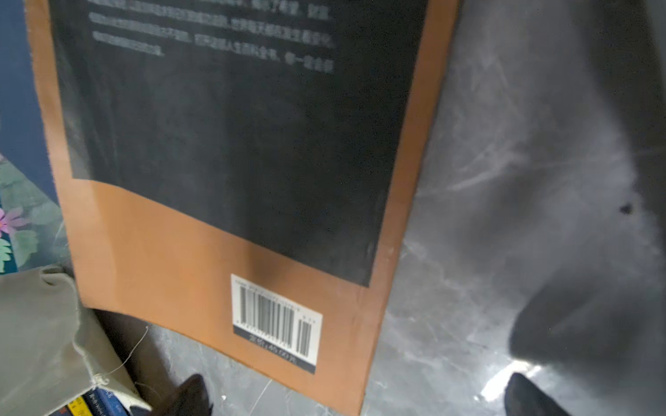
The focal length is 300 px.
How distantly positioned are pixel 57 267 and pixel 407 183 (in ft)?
1.500

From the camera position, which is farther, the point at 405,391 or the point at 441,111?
the point at 405,391

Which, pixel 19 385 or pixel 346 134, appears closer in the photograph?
pixel 346 134

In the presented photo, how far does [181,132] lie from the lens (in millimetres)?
114

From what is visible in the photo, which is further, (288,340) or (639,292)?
(288,340)

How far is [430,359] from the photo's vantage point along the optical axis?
11.7 cm

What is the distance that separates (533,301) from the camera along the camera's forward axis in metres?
0.090

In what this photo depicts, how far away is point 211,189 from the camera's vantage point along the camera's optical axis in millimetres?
119

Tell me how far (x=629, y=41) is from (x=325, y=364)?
0.484 feet

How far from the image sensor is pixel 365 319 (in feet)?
0.407

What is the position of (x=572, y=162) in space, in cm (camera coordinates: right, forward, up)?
(6.4, 7.7, 1.1)

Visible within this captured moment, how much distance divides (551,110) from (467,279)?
54mm

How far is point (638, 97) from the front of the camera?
67 millimetres

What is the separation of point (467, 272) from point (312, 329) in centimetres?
7.4

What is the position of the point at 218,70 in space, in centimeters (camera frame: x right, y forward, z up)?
(-3.7, 10.1, 4.2)

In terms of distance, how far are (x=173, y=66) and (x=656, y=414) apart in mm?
180

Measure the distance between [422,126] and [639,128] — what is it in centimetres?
5.2

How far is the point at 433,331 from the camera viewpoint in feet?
0.371

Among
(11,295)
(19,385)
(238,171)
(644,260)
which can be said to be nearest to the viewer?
(644,260)

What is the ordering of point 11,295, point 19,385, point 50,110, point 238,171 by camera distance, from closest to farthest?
point 238,171 → point 50,110 → point 19,385 → point 11,295

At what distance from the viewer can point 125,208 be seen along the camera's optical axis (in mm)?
139

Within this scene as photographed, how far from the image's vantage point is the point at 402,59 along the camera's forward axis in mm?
88

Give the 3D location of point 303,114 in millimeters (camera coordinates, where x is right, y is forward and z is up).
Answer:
(-9, 99, 28)
